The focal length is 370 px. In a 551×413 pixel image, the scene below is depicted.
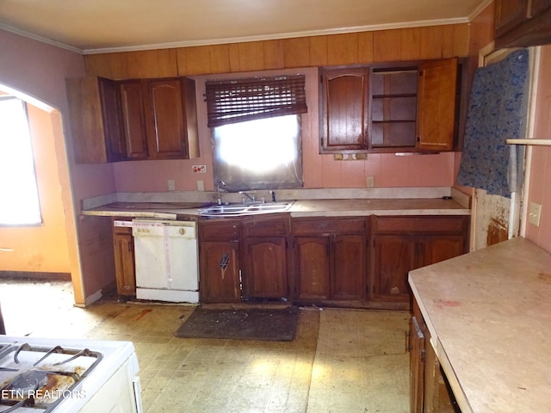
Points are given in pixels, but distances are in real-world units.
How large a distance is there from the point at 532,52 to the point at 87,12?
2834 mm

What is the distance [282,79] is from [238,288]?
6.61 feet

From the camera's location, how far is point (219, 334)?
3004mm

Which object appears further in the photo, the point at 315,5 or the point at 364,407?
the point at 315,5

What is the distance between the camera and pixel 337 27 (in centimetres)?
326

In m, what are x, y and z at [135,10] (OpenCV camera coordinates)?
(-0.99, -1.39, 2.65)

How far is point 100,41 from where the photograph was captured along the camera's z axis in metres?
3.45

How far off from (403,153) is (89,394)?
3122 mm

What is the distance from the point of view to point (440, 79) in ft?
9.84

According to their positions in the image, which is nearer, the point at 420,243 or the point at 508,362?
the point at 508,362

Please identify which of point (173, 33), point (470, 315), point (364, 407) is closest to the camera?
point (470, 315)

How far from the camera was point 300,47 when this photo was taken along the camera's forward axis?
345 cm

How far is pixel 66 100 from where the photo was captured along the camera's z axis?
348cm

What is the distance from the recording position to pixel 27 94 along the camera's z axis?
3045mm

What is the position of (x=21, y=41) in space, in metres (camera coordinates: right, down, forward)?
(-2.04, -1.33, 3.01)

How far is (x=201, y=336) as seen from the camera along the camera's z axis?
298 cm

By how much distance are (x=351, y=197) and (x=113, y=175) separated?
2.60 meters

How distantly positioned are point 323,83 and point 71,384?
301 centimetres

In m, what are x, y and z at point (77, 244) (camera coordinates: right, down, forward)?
(-1.89, 0.37, 3.58)

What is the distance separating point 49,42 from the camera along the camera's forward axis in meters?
3.30

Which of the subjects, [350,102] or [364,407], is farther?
[350,102]

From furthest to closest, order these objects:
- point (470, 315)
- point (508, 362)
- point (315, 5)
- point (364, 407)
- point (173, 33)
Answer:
point (173, 33) → point (315, 5) → point (364, 407) → point (470, 315) → point (508, 362)

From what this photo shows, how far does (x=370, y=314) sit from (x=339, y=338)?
498 mm
